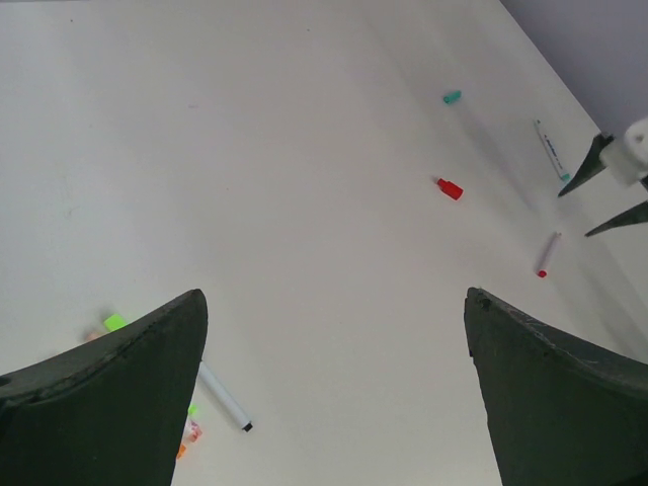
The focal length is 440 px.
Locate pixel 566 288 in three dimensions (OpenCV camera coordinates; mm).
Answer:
(316, 59, 551)

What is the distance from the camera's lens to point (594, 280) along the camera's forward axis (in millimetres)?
573

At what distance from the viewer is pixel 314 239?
0.472 m

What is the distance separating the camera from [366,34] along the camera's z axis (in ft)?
2.133

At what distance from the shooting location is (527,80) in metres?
0.731

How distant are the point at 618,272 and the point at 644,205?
0.665 ft

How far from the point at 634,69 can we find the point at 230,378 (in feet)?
2.631

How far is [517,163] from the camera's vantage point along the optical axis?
62.8 cm

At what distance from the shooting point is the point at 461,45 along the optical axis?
2.349 ft

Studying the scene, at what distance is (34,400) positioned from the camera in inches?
2.63

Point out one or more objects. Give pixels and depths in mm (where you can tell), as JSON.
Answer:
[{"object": "teal pen", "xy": [552, 149], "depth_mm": 665}, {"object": "green cap", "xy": [115, 322]}, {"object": "teal cap", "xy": [453, 97], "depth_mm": 642}]

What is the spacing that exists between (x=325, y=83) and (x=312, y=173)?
0.150 meters

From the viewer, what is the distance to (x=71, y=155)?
43.2cm

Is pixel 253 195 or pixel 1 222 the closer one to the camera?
pixel 1 222

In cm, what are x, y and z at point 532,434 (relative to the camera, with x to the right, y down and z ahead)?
(4.7, 4.3, 9.5)

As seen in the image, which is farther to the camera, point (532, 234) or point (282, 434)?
point (532, 234)

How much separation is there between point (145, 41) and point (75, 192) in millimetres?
220

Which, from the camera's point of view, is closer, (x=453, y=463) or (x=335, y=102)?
(x=453, y=463)
